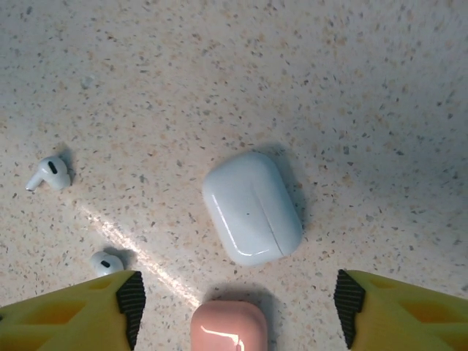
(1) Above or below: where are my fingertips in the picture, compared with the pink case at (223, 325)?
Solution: Above.
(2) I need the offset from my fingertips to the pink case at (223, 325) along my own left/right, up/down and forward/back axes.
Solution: Left by 0.8 cm, down by 6.9 cm, forward by 3.6 cm.
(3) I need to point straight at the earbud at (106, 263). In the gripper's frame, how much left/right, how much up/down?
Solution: Left by 8.0 cm, down by 5.2 cm.
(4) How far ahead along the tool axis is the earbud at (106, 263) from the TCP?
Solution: 6.5 cm.
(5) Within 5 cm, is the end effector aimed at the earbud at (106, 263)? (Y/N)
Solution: N.
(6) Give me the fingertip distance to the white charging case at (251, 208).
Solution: 6.0 cm.
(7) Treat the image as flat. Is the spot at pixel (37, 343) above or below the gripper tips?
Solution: Below.
